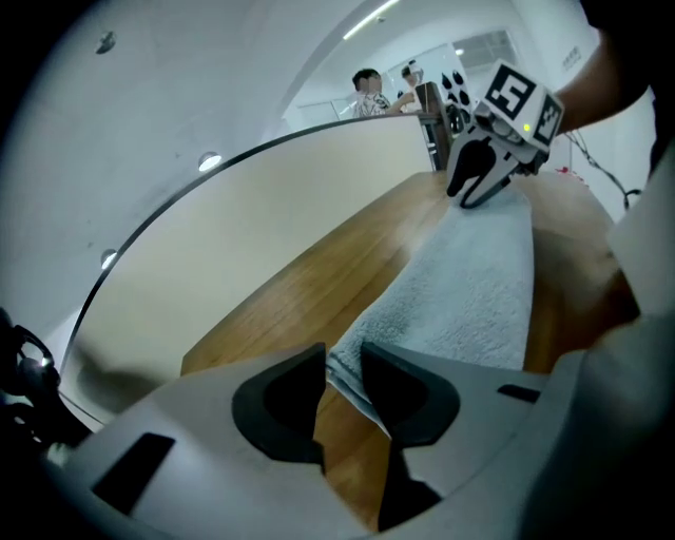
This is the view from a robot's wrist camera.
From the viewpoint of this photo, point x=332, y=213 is 41.6 cm away.
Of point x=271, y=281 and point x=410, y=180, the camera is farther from point x=410, y=180.
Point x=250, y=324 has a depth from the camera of 25.2 cm.
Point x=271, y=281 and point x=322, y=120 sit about 46.1 cm from each other.
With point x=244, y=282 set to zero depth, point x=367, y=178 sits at 13.0 cm.
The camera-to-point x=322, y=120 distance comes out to 35.4 cm.
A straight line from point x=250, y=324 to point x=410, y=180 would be 65.5 cm long.
